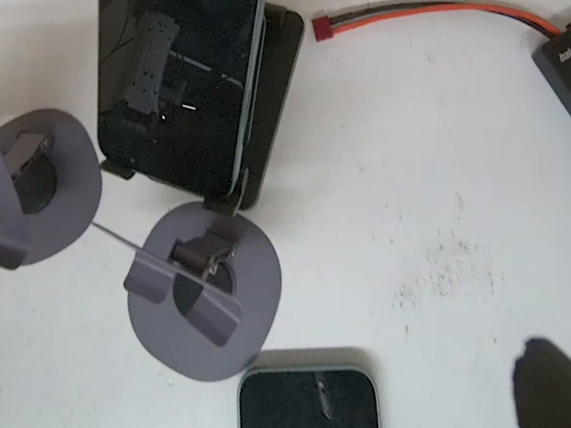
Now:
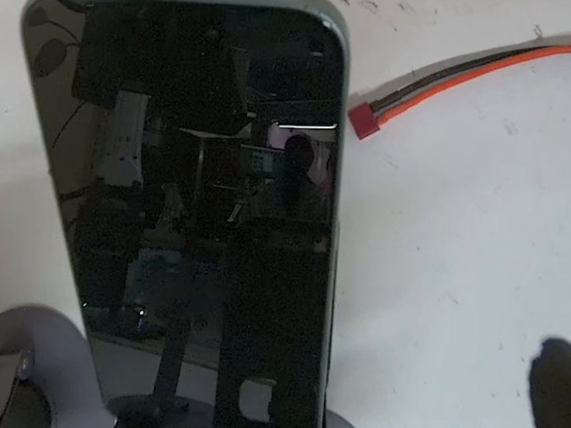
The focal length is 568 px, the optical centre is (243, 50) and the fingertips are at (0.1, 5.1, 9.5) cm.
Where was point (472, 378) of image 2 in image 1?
[361, 223]
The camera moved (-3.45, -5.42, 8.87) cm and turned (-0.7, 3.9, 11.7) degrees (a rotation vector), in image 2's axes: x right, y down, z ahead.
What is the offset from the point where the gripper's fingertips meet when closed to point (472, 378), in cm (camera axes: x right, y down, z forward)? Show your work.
Same point in image 1: (361, 223)
Lens distortion: small
Without the rotation = (361, 223) rotated by (0.7, -3.9, -11.7) degrees = (352, 190)
Parallax in y = 190 - 378 = -188 px
Pixels from centre = 190 - 50 = 140 px
Depth = (focal length * move down - pixels from centre * move ahead) / parallax = (568 * (-5.42) - 140 * 8.87) / (-188) = (-3078.56 - 1241.8) / (-188) = -4320.36 / (-188) = 23.0 cm
Right of the camera: about 9.3 cm
Down from the camera: about 12.4 cm
From the fingertips = (right, down, depth) - fingertips = (9.3, 12.4, 23.0) - (0.1, 5.1, 9.5) = (9.2, 7.3, 13.5) cm
If I closed now, would that point be between the fingertips? no
